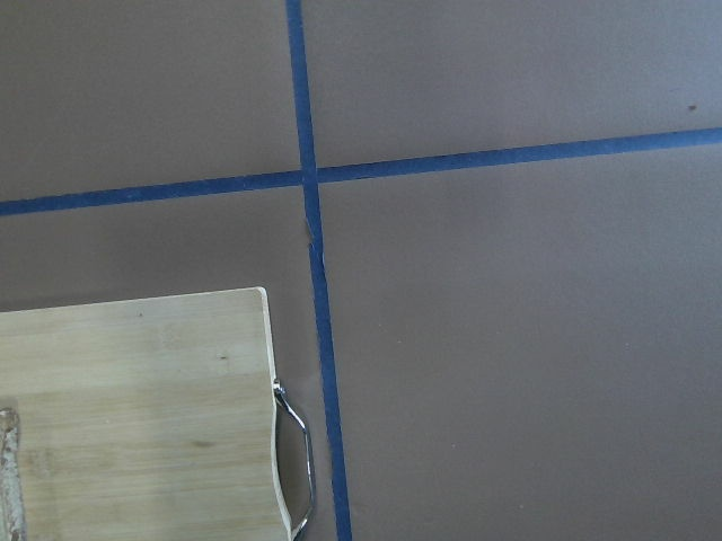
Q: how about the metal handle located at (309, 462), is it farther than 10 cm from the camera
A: Yes
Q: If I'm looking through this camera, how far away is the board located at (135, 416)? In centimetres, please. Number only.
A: 35
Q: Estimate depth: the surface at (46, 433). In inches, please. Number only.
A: 14
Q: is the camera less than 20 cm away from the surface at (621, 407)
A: No
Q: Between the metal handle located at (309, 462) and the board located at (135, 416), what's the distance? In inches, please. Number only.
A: 5
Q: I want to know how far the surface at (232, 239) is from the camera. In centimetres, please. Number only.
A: 36
